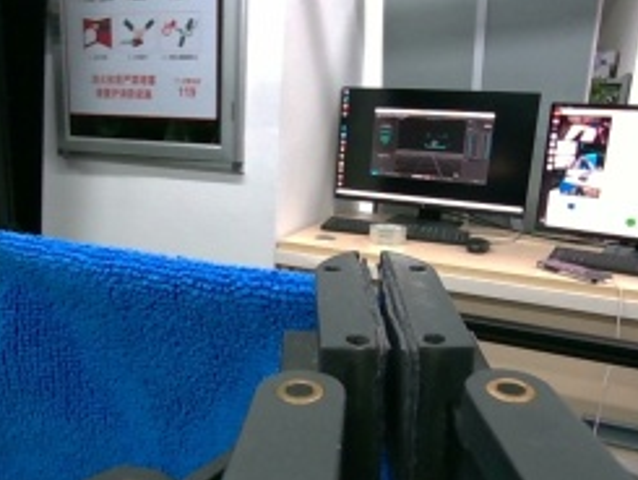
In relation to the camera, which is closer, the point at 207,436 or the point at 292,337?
the point at 292,337

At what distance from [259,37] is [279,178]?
35.8 centimetres

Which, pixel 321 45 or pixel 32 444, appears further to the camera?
pixel 321 45

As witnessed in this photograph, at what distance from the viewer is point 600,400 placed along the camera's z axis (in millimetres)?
1305

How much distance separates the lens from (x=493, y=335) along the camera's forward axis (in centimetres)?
104.0

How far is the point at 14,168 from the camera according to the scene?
1.518 meters

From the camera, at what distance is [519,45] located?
1.794 metres

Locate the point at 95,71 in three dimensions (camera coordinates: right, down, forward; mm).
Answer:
(-645, -483, 1646)

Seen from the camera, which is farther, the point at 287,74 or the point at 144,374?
the point at 287,74

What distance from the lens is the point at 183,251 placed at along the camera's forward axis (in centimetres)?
165.7

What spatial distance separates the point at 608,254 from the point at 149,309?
1.570m

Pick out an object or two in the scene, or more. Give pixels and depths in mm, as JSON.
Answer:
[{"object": "blue towel", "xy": [121, 382], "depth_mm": 157}]

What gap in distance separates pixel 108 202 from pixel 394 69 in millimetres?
1045

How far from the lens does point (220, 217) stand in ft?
5.212

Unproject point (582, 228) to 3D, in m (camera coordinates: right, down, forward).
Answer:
(0.740, -0.032, 1.590)

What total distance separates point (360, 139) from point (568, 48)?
0.687 metres

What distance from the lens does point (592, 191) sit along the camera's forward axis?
5.122ft

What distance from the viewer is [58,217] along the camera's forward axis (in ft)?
5.938
